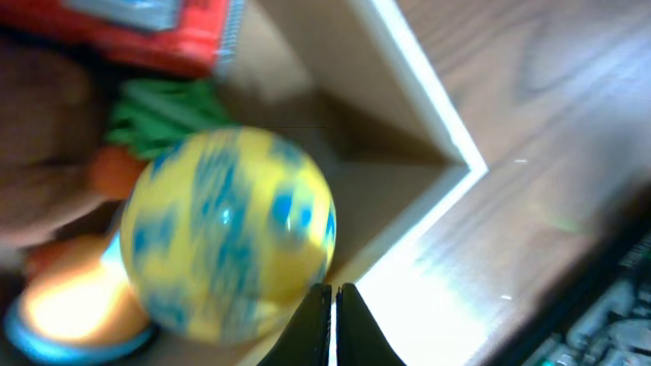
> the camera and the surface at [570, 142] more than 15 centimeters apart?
Yes
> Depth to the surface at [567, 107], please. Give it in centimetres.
Roughly 25.7 centimeters
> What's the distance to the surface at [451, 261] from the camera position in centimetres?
Roughly 24.7 centimeters
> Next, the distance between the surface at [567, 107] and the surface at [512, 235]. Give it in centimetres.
Roughly 10.9 centimeters
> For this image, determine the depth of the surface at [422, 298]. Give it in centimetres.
Roughly 24.4 centimeters
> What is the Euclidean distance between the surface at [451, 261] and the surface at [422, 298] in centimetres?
Roughly 3.5 centimeters
